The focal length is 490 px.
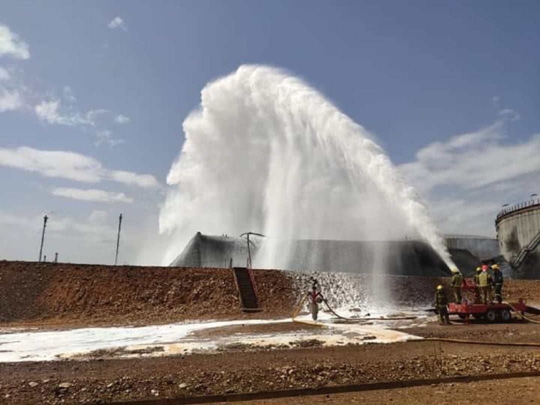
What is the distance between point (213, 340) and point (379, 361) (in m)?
7.32

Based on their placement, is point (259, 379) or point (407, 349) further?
point (407, 349)

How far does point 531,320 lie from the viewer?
848 inches

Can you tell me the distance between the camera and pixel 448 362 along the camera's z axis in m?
11.4

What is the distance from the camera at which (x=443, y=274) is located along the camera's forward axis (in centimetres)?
4381

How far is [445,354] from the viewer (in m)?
12.9

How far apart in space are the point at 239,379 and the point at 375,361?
378 cm

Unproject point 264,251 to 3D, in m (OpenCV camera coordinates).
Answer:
(-0.52, 4.85, 48.53)

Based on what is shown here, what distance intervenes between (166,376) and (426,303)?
24441mm

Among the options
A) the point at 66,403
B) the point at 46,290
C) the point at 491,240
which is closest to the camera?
the point at 66,403

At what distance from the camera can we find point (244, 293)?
30.2m

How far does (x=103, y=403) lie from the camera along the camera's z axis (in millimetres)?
8453

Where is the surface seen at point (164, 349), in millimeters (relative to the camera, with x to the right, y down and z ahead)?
(-3249, 4545, 15062)

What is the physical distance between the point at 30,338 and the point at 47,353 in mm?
5037

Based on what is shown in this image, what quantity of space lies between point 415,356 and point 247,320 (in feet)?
44.9

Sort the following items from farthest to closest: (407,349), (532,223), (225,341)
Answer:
(532,223), (225,341), (407,349)

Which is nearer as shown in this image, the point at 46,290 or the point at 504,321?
the point at 504,321

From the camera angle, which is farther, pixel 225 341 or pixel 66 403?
pixel 225 341

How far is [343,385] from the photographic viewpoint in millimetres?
9406

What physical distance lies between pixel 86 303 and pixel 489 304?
21.7 m

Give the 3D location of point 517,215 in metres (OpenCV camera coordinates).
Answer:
(31.08, 1.60, 61.34)

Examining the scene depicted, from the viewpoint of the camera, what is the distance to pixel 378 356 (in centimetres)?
1275

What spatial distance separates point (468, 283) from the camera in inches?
924
